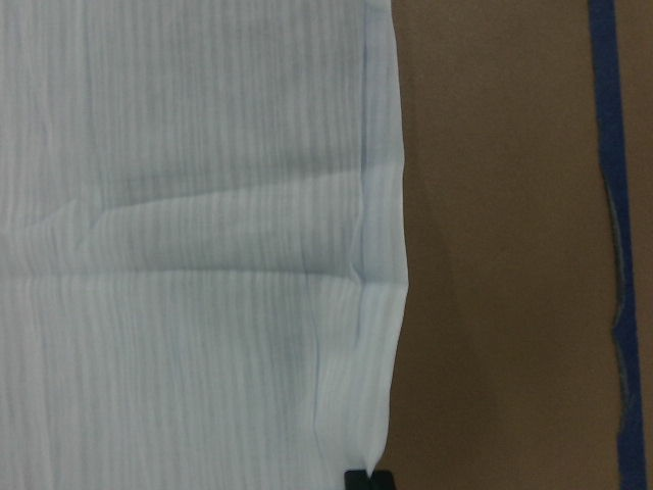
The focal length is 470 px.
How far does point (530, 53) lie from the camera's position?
7.21 inches

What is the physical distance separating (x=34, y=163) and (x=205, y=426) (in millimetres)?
133

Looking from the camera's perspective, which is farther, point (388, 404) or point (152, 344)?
point (152, 344)

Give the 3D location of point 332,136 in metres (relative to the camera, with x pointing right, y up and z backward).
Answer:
(0.002, 0.043, -0.190)

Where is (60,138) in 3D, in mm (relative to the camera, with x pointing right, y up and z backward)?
(-114, 45, -201)

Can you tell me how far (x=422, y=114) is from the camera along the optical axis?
0.614ft

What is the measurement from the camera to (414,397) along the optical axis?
18.7 centimetres

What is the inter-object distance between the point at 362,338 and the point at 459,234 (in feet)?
0.183

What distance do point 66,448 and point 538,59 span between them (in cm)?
25.1

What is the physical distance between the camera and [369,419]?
0.170 m

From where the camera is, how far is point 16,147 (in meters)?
0.202

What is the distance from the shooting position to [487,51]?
0.606 ft

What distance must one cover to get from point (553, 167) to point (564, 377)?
81 millimetres

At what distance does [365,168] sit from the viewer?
7.41 inches

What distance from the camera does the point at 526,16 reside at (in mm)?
183

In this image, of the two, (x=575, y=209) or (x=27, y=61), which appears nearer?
(x=575, y=209)

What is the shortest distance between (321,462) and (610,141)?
0.552 feet

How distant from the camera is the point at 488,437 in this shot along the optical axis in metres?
0.185

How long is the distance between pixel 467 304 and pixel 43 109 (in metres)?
0.195

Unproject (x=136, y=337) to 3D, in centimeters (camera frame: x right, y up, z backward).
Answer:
(-8.0, -3.9, -19.8)

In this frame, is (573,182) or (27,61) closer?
(573,182)
